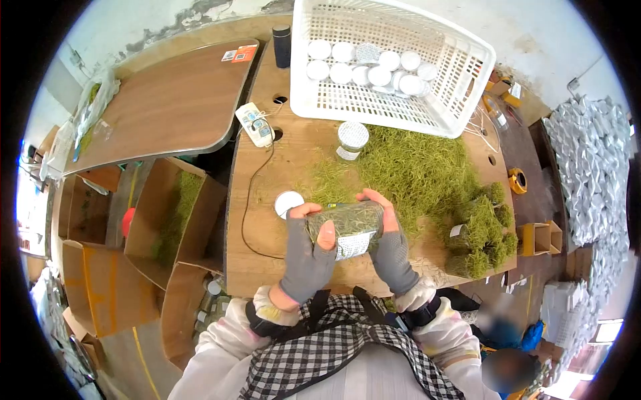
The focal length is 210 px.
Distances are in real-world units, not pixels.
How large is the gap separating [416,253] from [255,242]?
491 millimetres

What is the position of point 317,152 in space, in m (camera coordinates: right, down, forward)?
(-0.043, -0.164, 0.628)

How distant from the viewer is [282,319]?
26.1cm

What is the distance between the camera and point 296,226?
0.28 m

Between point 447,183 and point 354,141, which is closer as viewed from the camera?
point 354,141

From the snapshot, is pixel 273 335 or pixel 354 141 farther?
pixel 354 141

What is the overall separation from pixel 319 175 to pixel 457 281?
604 mm

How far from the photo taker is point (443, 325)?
0.26 meters

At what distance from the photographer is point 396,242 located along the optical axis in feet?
0.94

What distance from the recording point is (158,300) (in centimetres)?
108.1

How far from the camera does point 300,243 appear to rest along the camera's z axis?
0.27 meters

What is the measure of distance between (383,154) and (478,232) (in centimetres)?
38.5

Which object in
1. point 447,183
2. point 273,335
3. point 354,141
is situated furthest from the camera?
point 447,183

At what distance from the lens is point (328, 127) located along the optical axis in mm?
654

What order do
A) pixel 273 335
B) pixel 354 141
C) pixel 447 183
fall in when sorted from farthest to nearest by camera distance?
pixel 447 183 → pixel 354 141 → pixel 273 335

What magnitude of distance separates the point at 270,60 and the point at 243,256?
0.76 m

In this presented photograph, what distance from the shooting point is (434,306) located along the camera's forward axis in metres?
0.28

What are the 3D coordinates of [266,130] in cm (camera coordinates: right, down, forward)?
(-20.6, -23.7, 59.7)

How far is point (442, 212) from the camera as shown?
25.12 inches

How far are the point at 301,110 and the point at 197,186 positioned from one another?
3.397 ft

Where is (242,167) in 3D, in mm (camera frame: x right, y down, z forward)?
(-277, -117, 592)

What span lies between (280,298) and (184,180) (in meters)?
1.32
